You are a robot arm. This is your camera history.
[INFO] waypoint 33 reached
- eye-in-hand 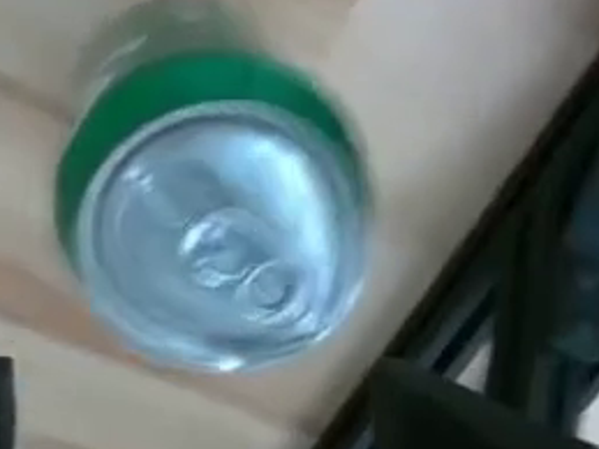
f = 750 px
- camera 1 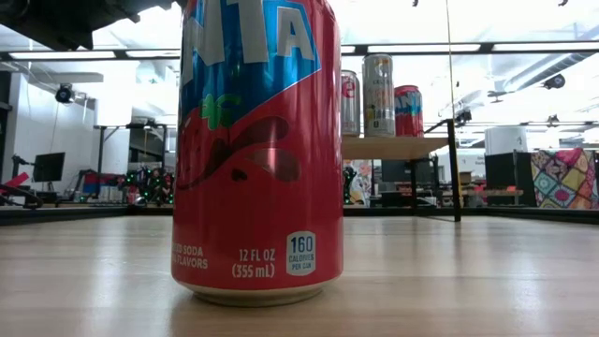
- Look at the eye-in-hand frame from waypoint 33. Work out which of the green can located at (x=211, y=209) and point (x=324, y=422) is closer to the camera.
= green can located at (x=211, y=209)
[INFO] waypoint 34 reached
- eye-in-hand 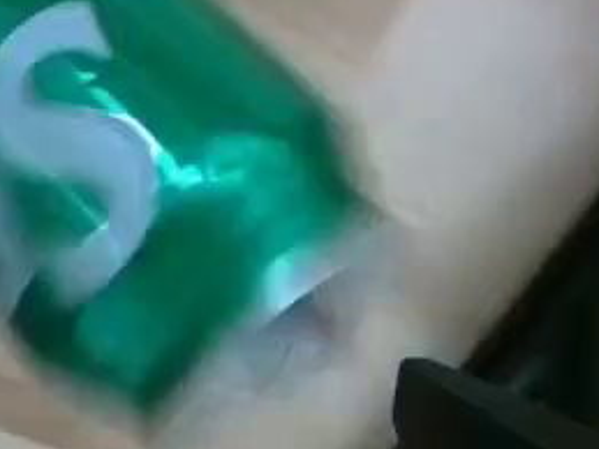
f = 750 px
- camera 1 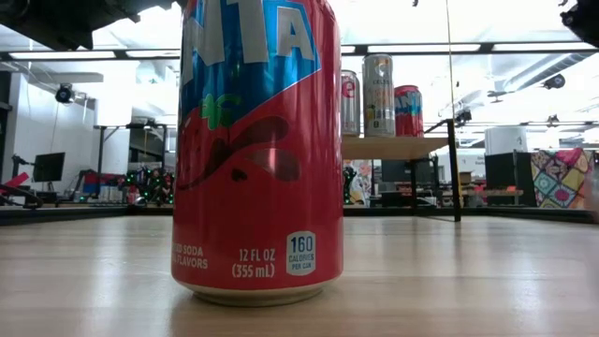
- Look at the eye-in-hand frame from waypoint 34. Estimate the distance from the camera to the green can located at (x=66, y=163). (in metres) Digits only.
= 0.096
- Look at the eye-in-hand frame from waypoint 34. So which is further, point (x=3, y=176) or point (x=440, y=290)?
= point (x=440, y=290)
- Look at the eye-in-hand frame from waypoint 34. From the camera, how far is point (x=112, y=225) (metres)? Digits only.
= 0.094
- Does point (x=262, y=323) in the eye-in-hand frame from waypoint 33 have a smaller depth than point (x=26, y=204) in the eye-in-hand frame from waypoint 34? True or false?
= False.
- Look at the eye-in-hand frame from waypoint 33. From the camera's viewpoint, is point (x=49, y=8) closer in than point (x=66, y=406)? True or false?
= True.
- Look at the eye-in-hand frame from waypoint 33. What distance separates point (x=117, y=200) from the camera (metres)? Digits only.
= 0.132
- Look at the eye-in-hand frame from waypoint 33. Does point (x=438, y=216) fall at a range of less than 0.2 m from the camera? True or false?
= False.
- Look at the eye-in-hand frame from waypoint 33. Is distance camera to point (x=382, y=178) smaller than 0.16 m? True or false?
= False.
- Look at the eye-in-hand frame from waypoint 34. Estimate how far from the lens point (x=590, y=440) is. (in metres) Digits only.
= 0.084
